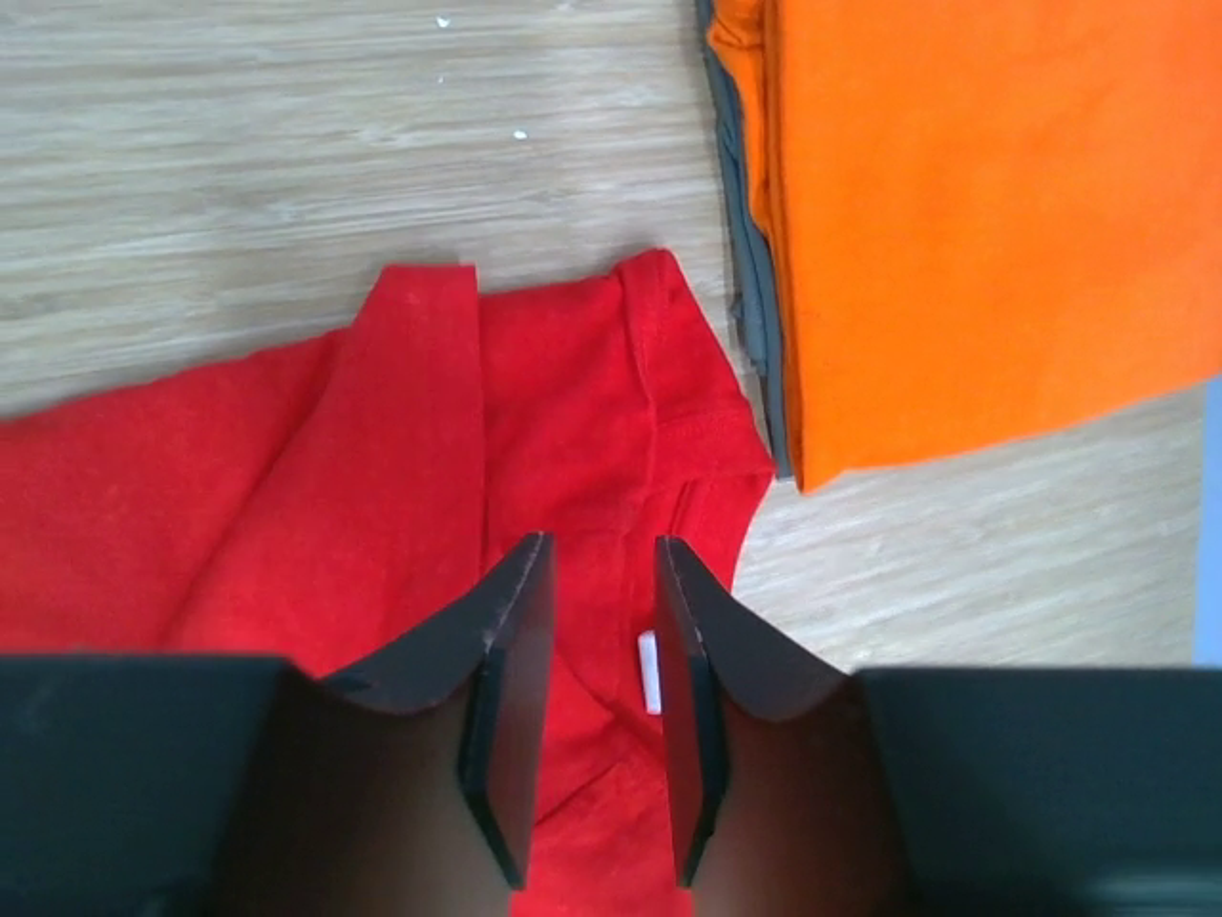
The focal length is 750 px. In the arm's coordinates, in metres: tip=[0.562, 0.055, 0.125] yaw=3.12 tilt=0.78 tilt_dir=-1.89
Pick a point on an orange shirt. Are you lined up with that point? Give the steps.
Orange shirt: at (986, 180)
Where the gripper would land if lowered vertically: (521, 474)
Gap right in the image ~ 0.149 m
Gap up in the image ~ 0.095 m
Image right, in the arm's axes = (cos(yaw), sin(yaw)) = (cos(3.12), sin(3.12)) = (-1.000, 0.022)
Image up, in the arm's axes = (-sin(yaw), cos(yaw)) = (-0.022, -1.000)
Move = gap right * image right + gap up * image up = 0.149 * (-1.000, 0.022) + 0.095 * (-0.022, -1.000) = (-0.151, -0.092) m
New position = tip + move = (0.562, 0.055) + (-0.151, -0.092) = (0.411, -0.037) m
Distance to move = sqrt((-0.151)**2 + (-0.092)**2) = 0.177 m
Lined up (within 0.02 m)? 0.177 >= 0.02, so no
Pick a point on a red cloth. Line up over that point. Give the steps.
Red cloth: at (294, 497)
Where the gripper would land if lowered vertically: (521, 474)
Gap right in the image ~ -0.067 m
Gap up in the image ~ -0.003 m
Image right, in the arm's axes = (cos(yaw), sin(yaw)) = (cos(3.12), sin(3.12)) = (-1.000, 0.022)
Image up, in the arm's axes = (-sin(yaw), cos(yaw)) = (-0.022, -1.000)
Move = gap right * image right + gap up * image up = -0.067 * (-1.000, 0.022) + (-0.003) * (-0.022, -1.000) = (0.067, 0.002) m
New position = tip + move = (0.562, 0.055) + (0.067, 0.002) = (0.629, 0.057) m
Distance to move = sqrt(0.067**2 + 0.002**2) = 0.067 m
Lined up already (within 0.02 m)? 0.067 >= 0.02, so no
